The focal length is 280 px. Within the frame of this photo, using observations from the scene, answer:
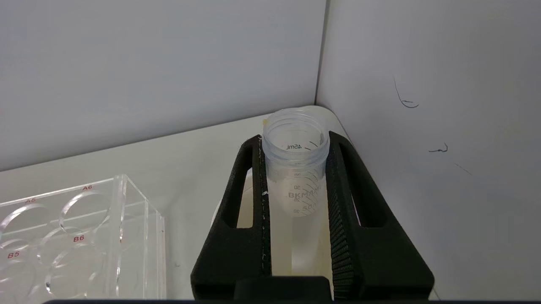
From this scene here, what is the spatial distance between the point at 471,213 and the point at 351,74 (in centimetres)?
14.9

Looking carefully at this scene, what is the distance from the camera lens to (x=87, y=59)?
23.2cm

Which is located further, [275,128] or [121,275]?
[121,275]

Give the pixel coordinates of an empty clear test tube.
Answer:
(296,177)

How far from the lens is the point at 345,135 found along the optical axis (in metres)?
0.29

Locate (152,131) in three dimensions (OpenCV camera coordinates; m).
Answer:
(-0.137, -0.028, 0.312)

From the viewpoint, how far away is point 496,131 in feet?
0.41

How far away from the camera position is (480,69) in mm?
127

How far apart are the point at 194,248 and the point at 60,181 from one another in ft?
0.53

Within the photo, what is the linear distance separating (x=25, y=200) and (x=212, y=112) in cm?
18.3

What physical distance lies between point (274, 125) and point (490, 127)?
102mm

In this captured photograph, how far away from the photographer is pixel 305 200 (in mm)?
127

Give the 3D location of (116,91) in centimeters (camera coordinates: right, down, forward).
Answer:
(-15.0, -6.2, 26.3)

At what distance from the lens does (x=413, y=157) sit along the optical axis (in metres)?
0.19

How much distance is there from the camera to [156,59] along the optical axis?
0.816 feet

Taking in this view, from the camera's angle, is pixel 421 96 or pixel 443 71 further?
pixel 421 96

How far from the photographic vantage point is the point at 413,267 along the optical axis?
70 millimetres

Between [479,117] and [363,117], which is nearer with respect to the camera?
[479,117]
